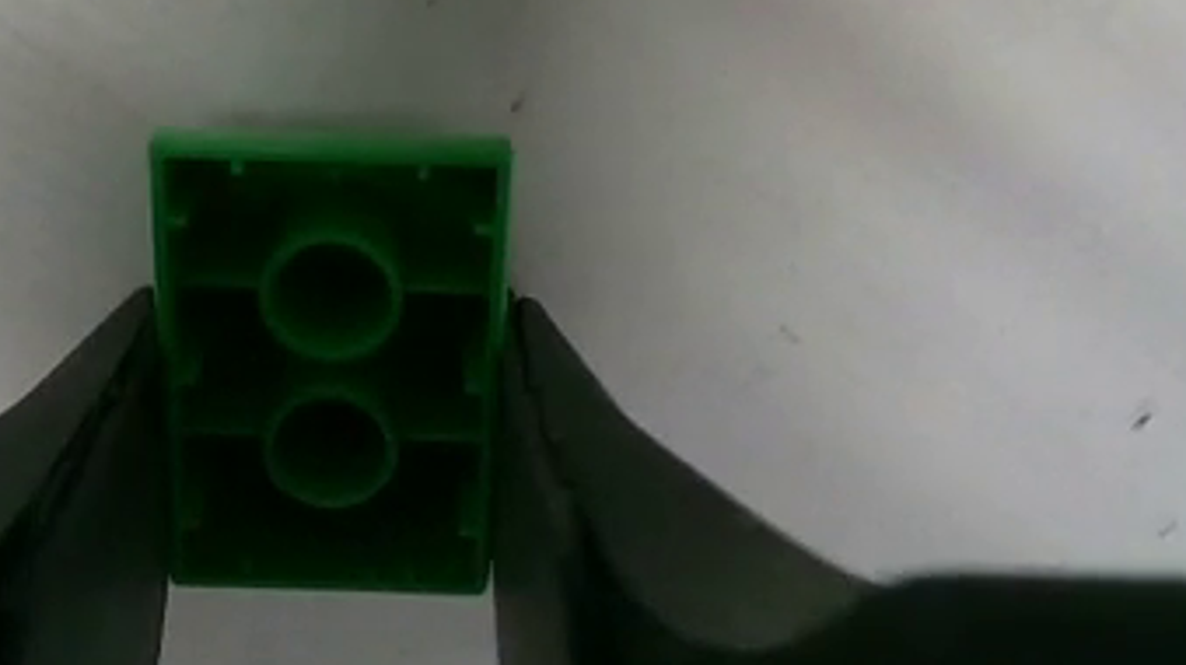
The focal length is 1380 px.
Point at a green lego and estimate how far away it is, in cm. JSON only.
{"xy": [334, 267], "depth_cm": 13.8}
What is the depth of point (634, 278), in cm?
14.9
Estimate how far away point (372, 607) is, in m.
0.168
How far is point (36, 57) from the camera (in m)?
0.139
